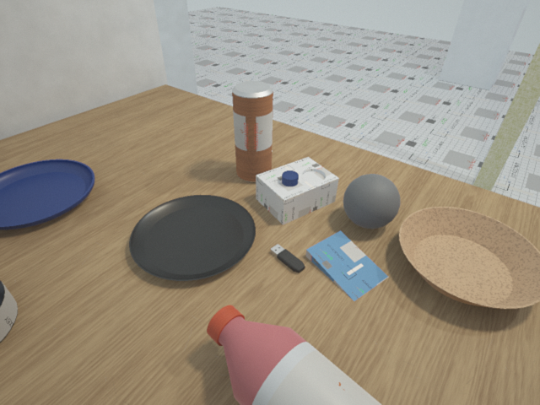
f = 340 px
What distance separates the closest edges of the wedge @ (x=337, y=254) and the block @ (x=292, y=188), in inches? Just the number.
2.2
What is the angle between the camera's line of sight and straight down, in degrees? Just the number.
52
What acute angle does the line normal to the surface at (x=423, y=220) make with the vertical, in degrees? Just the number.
52
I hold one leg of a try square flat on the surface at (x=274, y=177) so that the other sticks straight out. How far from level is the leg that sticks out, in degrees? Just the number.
90
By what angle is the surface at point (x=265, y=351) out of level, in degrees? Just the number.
10
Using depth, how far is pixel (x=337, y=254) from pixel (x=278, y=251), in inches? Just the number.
2.6
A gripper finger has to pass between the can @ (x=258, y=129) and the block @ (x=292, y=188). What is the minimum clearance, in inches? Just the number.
1.1
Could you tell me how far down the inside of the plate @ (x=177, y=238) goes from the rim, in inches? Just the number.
0.3
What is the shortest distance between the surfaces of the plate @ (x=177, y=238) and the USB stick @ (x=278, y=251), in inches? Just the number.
0.8
